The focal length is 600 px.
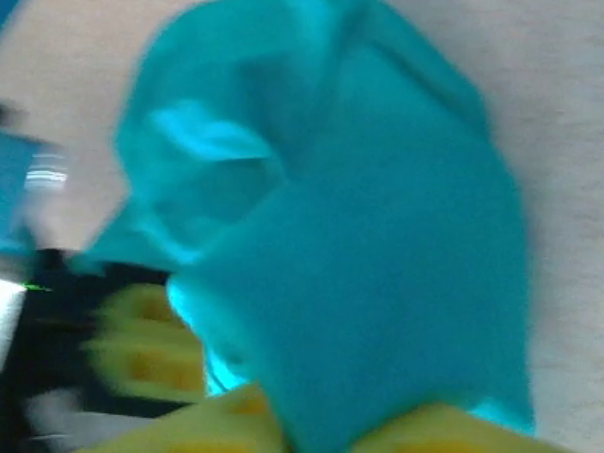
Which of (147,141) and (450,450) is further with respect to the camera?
(147,141)

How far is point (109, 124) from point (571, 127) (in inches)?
13.55

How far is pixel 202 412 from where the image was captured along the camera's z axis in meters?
0.079

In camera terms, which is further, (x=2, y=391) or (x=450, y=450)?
(x=2, y=391)

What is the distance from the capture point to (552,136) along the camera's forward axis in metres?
0.320

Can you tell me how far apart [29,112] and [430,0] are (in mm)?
366

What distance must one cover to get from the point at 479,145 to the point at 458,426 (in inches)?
10.41

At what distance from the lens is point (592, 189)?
0.305m

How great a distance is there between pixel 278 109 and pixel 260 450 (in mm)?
280

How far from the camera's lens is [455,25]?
36.3 centimetres

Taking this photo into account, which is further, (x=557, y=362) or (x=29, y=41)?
(x=29, y=41)

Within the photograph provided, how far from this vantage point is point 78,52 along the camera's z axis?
1.714ft

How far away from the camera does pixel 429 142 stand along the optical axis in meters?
0.316

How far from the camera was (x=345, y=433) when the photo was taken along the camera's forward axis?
0.248 feet

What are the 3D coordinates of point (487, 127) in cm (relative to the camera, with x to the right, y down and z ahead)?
(10.4, -5.6, 33.0)

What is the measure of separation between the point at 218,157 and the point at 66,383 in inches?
7.34

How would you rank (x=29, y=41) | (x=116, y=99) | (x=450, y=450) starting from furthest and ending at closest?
(x=29, y=41) > (x=116, y=99) > (x=450, y=450)

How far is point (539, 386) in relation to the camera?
0.965 ft

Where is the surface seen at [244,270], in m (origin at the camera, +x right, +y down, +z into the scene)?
(-0.009, 0.007, 0.093)

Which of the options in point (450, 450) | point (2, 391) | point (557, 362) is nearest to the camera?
point (450, 450)

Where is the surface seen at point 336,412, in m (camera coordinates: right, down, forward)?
(0.004, 0.023, 0.077)

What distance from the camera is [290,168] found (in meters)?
0.321

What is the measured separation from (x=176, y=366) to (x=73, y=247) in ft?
1.043
